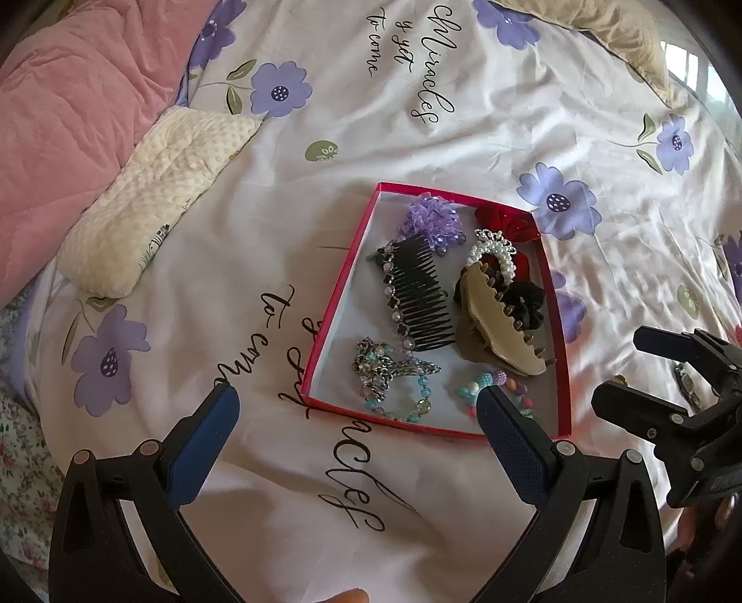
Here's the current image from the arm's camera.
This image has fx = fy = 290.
A person stands in front of the camera, facing it. Which of their hands, right or left, is nearer to the cream pillow seen at x=179, y=157? Format: JSON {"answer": "right"}
After flipping this image so top swaps with bottom, is the cream pillow seen at x=179, y=157 on the left or right? Format: JSON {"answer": "left"}
